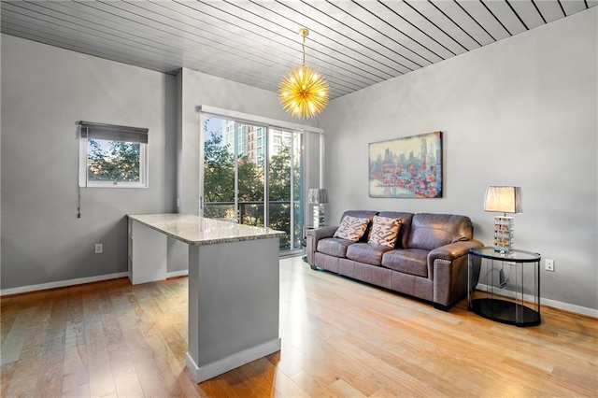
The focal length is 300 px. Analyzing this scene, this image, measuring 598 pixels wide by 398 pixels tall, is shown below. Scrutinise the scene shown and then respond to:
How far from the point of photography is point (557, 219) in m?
2.90

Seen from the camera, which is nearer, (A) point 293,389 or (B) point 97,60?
(A) point 293,389

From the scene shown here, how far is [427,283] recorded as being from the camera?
2.96 metres

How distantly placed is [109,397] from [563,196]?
397 cm

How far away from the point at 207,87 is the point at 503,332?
438 centimetres

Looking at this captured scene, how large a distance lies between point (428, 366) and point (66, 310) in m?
3.19

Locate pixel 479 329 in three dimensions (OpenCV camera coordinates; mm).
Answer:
(1511, 1089, 2467)

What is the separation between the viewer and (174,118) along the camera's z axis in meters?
4.21

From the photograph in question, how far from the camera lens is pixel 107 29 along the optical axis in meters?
3.03

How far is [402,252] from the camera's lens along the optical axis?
3.26 m

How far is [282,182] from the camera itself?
201 inches

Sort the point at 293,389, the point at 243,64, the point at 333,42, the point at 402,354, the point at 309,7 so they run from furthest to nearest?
the point at 243,64
the point at 333,42
the point at 309,7
the point at 402,354
the point at 293,389

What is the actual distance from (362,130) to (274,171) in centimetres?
160

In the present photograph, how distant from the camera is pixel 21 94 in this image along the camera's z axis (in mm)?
3230

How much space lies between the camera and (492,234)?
3.37m

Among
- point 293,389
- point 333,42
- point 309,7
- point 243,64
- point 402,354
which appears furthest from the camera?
point 243,64

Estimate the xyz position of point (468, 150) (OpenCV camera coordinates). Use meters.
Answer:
(2.04, -0.58, 3.56)

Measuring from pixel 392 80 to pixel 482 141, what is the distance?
5.23 feet

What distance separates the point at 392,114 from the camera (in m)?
4.35

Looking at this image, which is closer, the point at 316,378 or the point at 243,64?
the point at 316,378

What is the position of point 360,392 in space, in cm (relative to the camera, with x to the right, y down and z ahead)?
(35, 110, 168)

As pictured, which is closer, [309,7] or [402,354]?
[402,354]

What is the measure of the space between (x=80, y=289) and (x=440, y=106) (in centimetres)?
492
